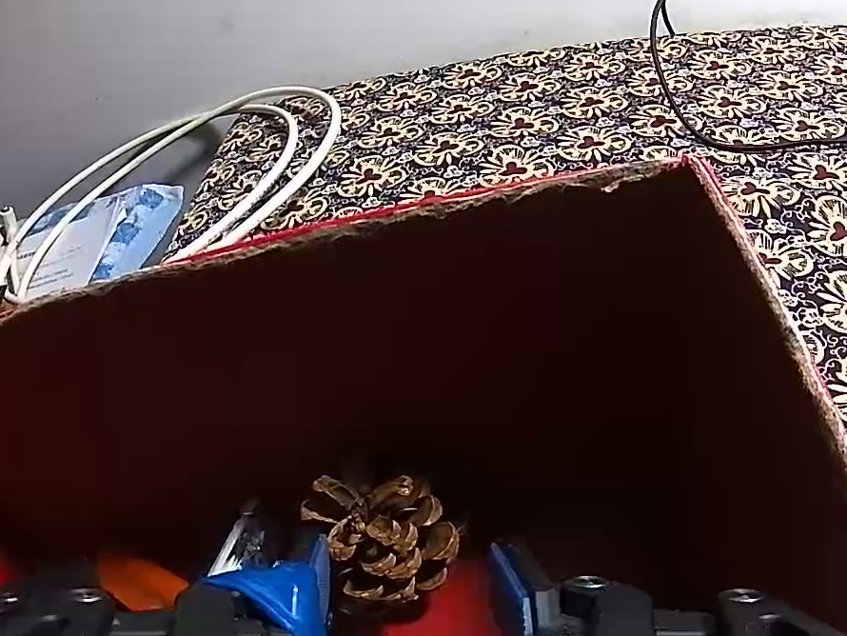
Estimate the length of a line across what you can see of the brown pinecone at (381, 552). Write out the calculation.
Actual span ~ 3.9 cm
Opposite edges: (379, 483), (383, 609)
Span in pixels = sqrt((383 - 379)**2 + (609 - 483)**2) = 126 px
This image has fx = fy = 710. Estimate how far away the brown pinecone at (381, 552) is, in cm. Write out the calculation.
Distance = focal length * actual span / span in pixels = 710 * 3.9 / 126 = 22.0 cm
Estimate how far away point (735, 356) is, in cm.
14.2
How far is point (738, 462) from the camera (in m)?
0.15
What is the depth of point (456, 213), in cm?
15.8
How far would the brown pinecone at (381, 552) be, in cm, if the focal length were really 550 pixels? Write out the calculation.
Distance = focal length * actual span / span in pixels = 550 * 3.9 / 126 = 17.0 cm
